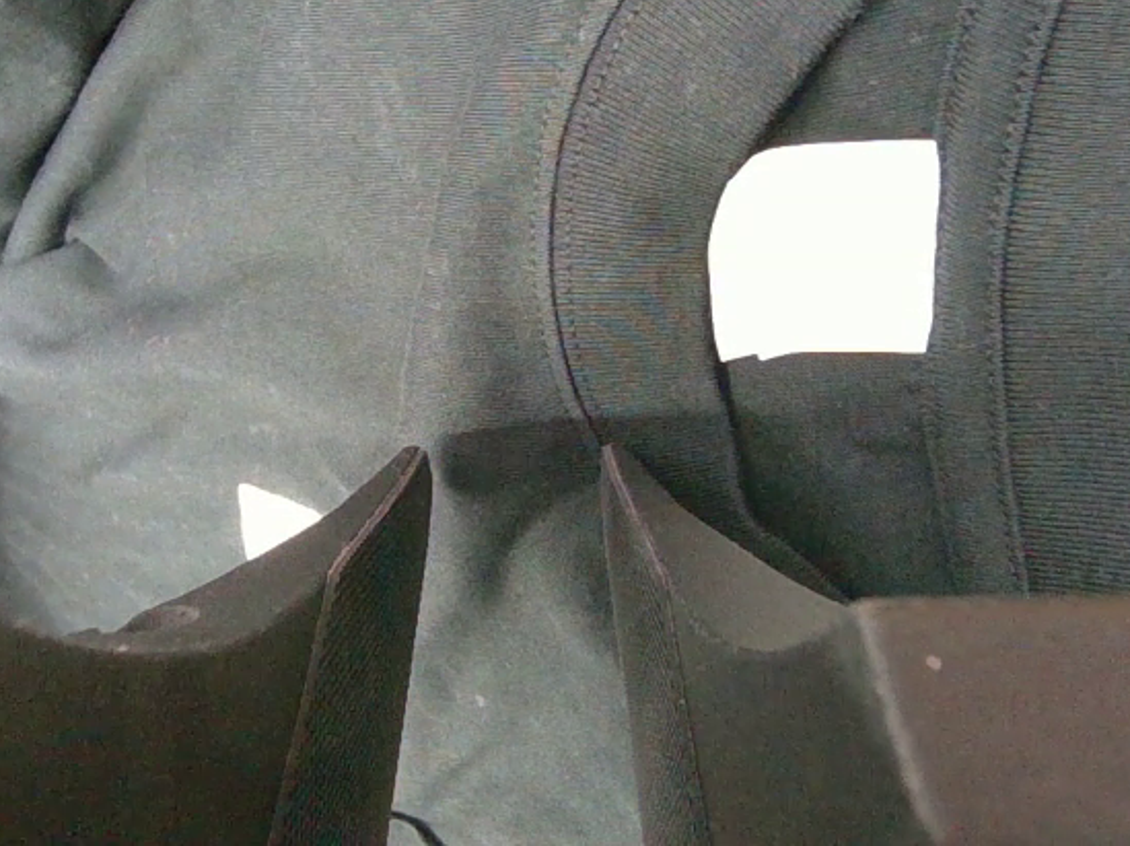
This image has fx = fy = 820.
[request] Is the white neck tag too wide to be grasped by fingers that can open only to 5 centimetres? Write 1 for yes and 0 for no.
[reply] 0
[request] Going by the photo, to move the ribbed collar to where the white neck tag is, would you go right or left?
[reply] right
